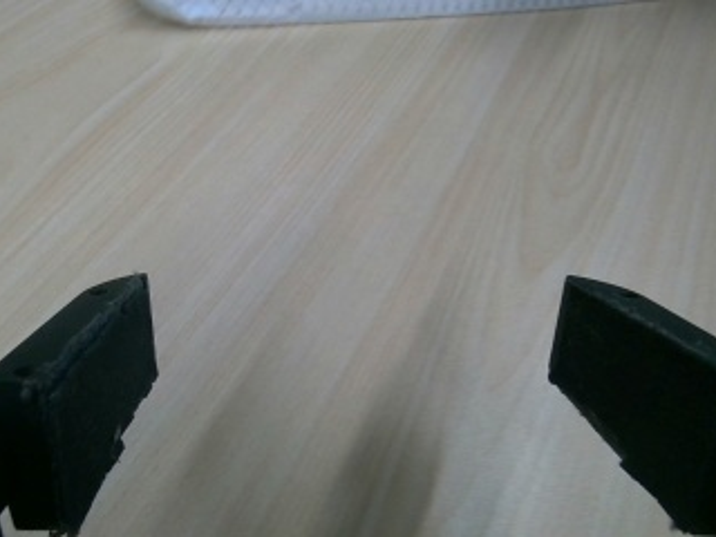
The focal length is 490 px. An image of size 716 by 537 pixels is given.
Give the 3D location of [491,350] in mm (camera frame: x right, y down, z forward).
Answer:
(39, 24, 148)

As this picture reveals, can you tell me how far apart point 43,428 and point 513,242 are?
0.483ft

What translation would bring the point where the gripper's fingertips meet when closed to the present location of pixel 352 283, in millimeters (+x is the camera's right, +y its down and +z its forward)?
(-1, -3, 37)

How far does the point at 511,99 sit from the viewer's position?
207 mm

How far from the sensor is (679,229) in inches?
7.27

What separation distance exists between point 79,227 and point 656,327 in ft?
0.493

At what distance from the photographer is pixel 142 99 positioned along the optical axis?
0.175m

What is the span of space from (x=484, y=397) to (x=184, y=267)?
0.095 m

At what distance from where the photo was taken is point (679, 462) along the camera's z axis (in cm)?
7.3

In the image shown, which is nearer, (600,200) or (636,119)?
(600,200)

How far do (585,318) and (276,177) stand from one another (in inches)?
4.36

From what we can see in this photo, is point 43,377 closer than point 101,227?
Yes

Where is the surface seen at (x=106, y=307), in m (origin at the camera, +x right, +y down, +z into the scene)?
(-0.041, 0.006, 0.076)

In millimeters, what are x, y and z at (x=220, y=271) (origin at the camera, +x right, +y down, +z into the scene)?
(-42, 1, 146)

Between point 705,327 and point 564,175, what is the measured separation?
0.222 feet

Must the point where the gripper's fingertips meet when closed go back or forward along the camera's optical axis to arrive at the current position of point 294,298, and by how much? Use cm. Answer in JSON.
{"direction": "forward", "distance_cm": 3.1}

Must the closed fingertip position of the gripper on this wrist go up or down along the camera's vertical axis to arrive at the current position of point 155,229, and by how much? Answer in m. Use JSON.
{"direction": "up", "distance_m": 0.020}

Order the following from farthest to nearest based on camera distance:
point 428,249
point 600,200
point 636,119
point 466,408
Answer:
1. point 636,119
2. point 600,200
3. point 428,249
4. point 466,408

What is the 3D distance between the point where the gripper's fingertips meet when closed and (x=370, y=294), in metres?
0.037

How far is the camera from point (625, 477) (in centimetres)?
13.6

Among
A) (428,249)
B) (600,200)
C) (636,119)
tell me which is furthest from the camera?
(636,119)

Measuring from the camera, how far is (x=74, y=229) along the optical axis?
144mm

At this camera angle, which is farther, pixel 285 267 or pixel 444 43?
pixel 444 43

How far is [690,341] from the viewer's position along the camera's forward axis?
7.3 cm

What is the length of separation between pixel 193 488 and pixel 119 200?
0.093 meters

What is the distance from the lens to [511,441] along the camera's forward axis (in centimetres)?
13.5

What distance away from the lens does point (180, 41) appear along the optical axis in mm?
195
